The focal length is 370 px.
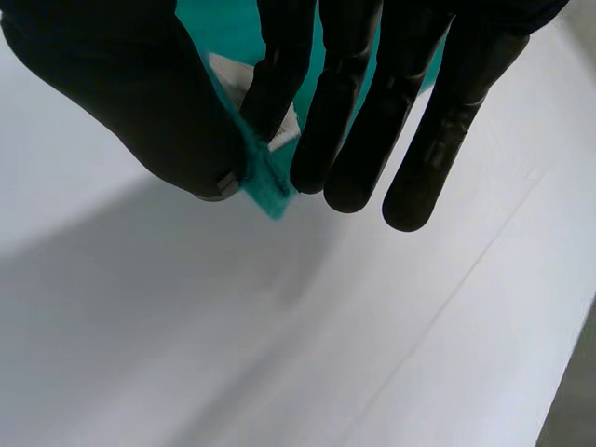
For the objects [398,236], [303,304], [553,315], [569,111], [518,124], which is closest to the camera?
[303,304]

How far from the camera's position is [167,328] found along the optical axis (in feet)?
0.618

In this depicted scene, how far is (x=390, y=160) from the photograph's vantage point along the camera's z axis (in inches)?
11.28

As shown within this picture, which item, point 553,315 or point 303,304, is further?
point 553,315

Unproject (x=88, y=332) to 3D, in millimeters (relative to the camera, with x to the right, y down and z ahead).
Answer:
(-99, 54, 174)

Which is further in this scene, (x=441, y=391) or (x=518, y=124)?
(x=518, y=124)

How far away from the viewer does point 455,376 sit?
0.859ft

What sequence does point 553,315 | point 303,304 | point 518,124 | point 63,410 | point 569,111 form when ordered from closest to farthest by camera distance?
point 63,410, point 303,304, point 553,315, point 518,124, point 569,111

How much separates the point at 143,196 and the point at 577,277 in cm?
41.7

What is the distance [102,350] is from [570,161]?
20.42 inches

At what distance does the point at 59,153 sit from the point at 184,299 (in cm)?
9.5

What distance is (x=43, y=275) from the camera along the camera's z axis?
0.554 feet

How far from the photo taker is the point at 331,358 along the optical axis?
0.223 m

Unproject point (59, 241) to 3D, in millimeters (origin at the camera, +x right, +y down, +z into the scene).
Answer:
(-111, 10, 172)

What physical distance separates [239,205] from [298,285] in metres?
0.059

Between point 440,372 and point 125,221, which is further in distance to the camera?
point 440,372

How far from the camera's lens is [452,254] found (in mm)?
290

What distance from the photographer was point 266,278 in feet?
0.698

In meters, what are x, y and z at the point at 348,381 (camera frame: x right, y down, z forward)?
(0.033, 0.100, 0.226)

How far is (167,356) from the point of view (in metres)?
0.187

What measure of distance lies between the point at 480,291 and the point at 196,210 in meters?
0.233

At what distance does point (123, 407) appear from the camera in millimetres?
176

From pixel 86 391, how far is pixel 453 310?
0.241 meters
